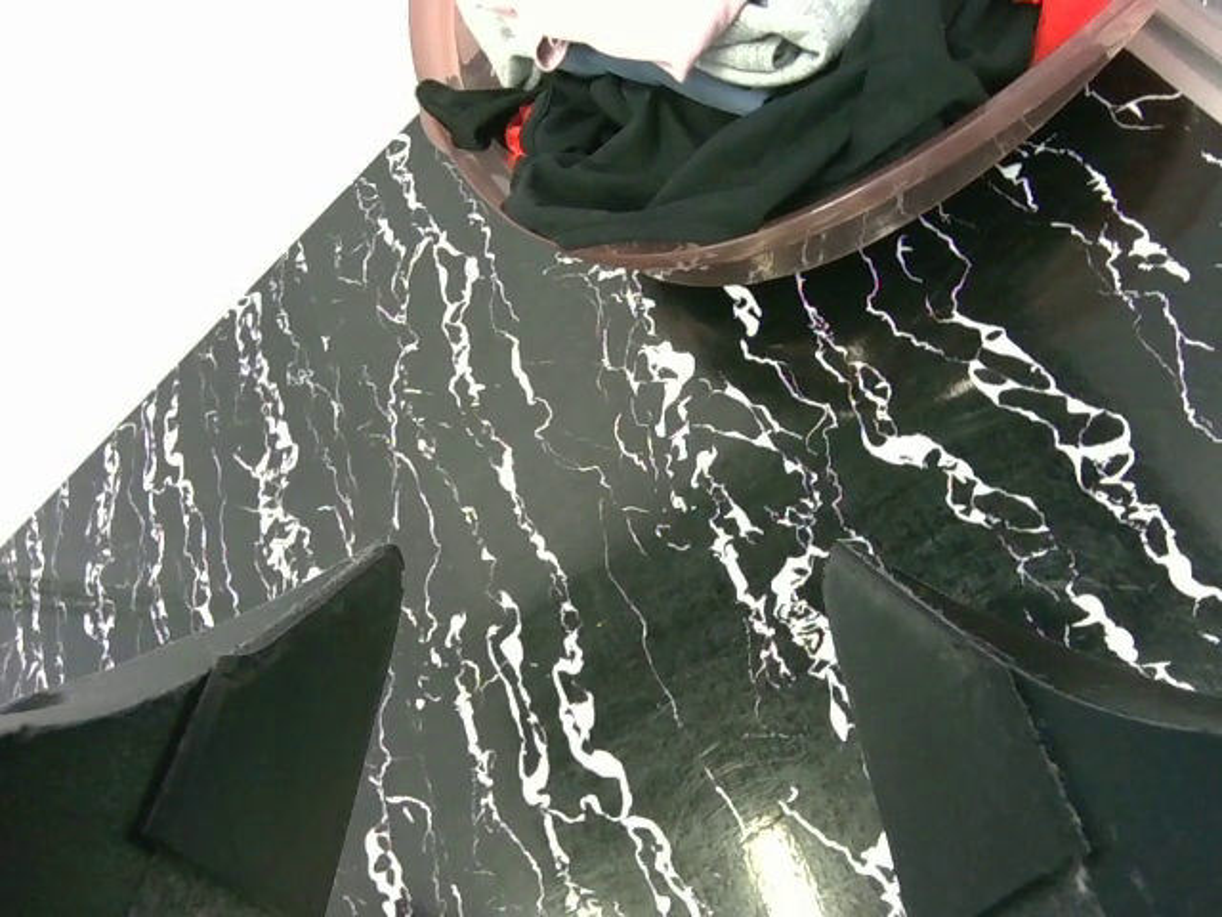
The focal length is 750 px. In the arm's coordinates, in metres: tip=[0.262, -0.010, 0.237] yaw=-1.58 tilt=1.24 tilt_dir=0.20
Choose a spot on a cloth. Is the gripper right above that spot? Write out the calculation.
Cloth: at (583, 62)
Going straight down, the gripper lands at: (886, 641)
Gap right in the image ≈ -0.073 m
Gap up in the image ≈ 0.253 m
Image right, in the arm's axes = (cos(yaw), sin(yaw)) = (cos(-1.58), sin(-1.58)) = (-0.009, -1.000)
Image up, in the arm's axes = (-sin(yaw), cos(yaw)) = (1.000, -0.009)
Move = gap right × image right + gap up × image up = -0.073 × (-0.009, -1.000) + 0.253 × (1.000, -0.009) = (0.254, 0.071) m
Target = tip + move = (0.262, -0.010) + (0.254, 0.071) = (0.516, 0.061) m
Length of the move = √(0.254² + 0.071²) = 0.264 m
Lined up (within 0.02 m)? 0.264 ≥ 0.02, so no
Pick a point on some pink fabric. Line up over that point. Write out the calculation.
Pink fabric: at (669, 33)
Going straight down, the gripper lands at: (886, 641)
Gap right in the image ≈ -0.019 m
Gap up in the image ≈ 0.219 m
Image right, in the arm's axes = (cos(yaw), sin(yaw)) = (cos(-1.58), sin(-1.58)) = (-0.009, -1.000)
Image up, in the arm's axes = (-sin(yaw), cos(yaw)) = (1.000, -0.009)
Move = gap right × image right + gap up × image up = -0.019 × (-0.009, -1.000) + 0.219 × (1.000, -0.009) = (0.219, 0.017) m
Target = tip + move = (0.262, -0.010) + (0.219, 0.017) = (0.481, 0.007) m
Length of the move = √(0.219² + 0.017²) = 0.220 m
Lined up before the move (within 0.02 m)? 0.220 ≥ 0.02, so no
